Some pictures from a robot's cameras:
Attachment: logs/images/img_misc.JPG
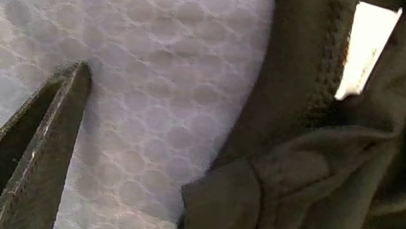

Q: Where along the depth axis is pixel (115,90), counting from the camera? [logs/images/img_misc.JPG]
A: Its depth is about 10.5 centimetres.
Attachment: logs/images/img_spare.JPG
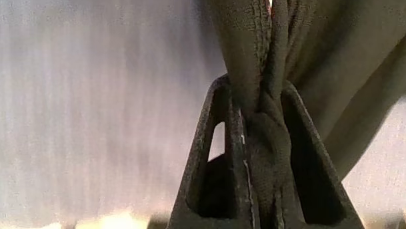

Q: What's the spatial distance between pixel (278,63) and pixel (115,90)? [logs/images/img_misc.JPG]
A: roughly 4.1 centimetres
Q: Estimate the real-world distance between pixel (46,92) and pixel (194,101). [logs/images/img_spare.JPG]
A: ~5.3 centimetres
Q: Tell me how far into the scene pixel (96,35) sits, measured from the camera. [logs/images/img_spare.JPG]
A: Pixel (96,35) sits about 14.6 centimetres away.
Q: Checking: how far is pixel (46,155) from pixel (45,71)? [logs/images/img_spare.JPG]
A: roughly 3.4 centimetres
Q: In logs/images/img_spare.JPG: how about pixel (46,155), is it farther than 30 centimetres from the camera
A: No
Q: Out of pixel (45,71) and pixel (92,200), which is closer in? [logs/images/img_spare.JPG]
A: Pixel (45,71) is closer.
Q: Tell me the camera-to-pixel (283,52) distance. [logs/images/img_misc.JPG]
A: 10.8 centimetres from the camera.
